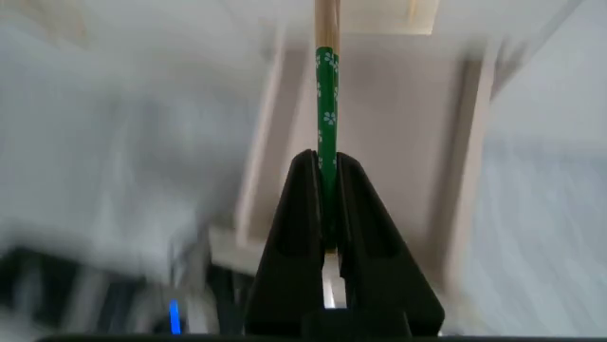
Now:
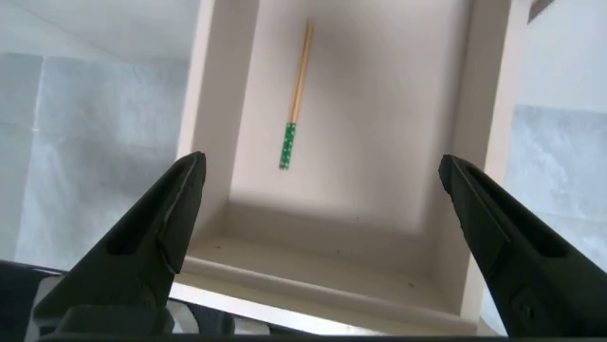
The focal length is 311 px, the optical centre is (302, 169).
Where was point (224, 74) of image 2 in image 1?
[285, 103]
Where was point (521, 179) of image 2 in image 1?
[523, 197]
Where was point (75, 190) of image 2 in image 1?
[144, 189]
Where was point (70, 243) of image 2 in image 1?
[136, 233]
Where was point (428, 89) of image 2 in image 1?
[433, 118]
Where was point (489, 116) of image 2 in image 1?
[469, 138]
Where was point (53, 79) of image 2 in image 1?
[136, 99]
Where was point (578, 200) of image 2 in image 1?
[575, 218]
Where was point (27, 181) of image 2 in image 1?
[108, 180]
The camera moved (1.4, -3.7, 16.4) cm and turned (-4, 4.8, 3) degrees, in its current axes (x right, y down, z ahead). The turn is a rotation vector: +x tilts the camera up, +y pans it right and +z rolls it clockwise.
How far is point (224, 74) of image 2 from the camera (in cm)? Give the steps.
In image 1: (285, 103)
Lens distortion: small
Corrected for the turn = (285, 103) rotated by (4, -4.8, -3) degrees = (254, 81)
Parallax in x = 254 - 224 = 30 px
Pixels from centre = 254 - 302 = -48 px
Depth = (focal length × move right - pixels from centre × move ahead) / parallax = (311 × 1.4 - (-48) × 16.4) / 30 = (435.4 - (-787.2)) / 30 = 1222.6 / 30 = 40.8 cm
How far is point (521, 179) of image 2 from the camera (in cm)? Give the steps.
In image 1: (523, 197)
Lens distortion: small
Corrected for the turn = (523, 197) rotated by (4, -4.8, -3) degrees = (486, 164)
Parallax in x = 486 - 521 = -35 px
Pixels from centre = 486 - 302 = 184 px
Depth = (focal length × move right - pixels from centre × move ahead) / parallax = (311 × 1.4 - 184 × 16.4) / (-35) = (435.4 - 3017.6) / (-35) = -2582.2 / (-35) = 73.8 cm
